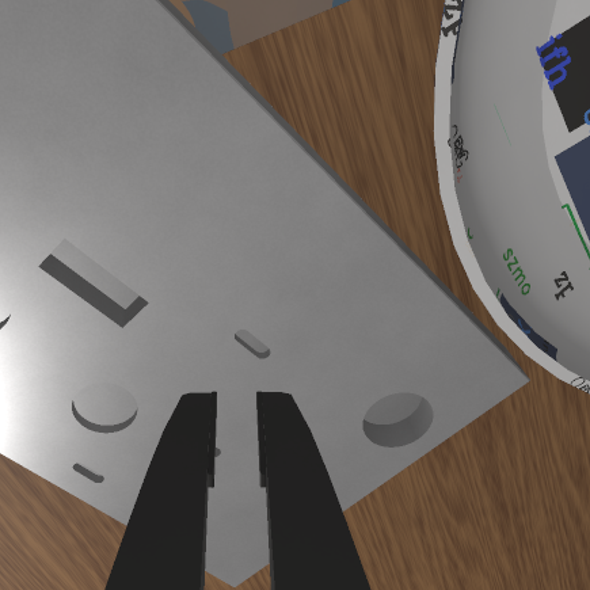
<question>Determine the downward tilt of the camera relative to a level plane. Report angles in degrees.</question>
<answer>59</answer>
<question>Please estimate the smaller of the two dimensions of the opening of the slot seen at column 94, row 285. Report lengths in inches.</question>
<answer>0.5</answer>
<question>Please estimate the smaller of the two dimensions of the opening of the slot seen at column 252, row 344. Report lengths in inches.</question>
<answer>0.2</answer>
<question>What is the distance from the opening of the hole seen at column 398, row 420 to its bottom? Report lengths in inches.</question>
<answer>0.5</answer>
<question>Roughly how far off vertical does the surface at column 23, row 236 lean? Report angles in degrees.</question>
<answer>90</answer>
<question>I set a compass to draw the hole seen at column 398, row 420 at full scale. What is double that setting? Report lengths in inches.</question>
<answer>1.0</answer>
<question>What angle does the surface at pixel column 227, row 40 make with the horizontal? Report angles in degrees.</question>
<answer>0</answer>
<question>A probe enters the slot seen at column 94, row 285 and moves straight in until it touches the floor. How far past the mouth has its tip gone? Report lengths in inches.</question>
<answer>0.4</answer>
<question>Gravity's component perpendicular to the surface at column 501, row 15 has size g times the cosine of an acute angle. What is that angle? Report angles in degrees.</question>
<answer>22</answer>
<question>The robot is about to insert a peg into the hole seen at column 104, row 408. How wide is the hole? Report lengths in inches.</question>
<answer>0.8</answer>
